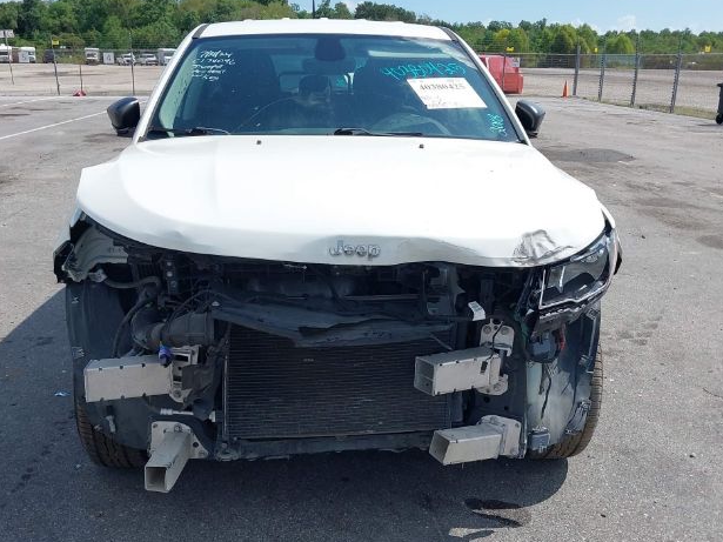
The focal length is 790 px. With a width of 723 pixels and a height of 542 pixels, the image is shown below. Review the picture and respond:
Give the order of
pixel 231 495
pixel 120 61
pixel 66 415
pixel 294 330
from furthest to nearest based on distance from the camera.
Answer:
pixel 120 61
pixel 66 415
pixel 231 495
pixel 294 330

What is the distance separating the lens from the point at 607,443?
3.96 meters

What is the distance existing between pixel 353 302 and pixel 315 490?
3.29 feet

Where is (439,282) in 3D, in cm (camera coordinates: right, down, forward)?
(29, 4, 297)

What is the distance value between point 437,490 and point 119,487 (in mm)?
1404

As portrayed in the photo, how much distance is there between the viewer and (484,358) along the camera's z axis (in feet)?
9.53

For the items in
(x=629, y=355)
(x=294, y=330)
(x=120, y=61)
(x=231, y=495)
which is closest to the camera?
(x=294, y=330)

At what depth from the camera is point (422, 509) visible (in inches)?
131

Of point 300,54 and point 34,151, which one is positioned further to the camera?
point 34,151

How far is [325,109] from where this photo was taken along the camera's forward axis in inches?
167

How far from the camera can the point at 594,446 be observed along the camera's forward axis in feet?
12.9

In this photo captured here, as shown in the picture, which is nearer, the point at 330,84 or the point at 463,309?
the point at 463,309

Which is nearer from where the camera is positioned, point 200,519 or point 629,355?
point 200,519

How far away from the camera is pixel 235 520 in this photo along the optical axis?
10.5 ft

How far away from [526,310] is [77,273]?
1.73 meters

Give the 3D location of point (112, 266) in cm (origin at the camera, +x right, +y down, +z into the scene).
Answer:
(-101, -2, 317)

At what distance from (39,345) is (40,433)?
130cm

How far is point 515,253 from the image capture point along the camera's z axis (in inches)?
108

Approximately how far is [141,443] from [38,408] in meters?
1.40

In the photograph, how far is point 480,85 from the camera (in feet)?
15.2

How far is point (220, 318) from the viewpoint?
2.76 meters

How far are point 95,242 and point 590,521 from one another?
2.31m

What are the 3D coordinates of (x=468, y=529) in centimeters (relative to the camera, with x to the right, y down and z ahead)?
(43, 105, 319)
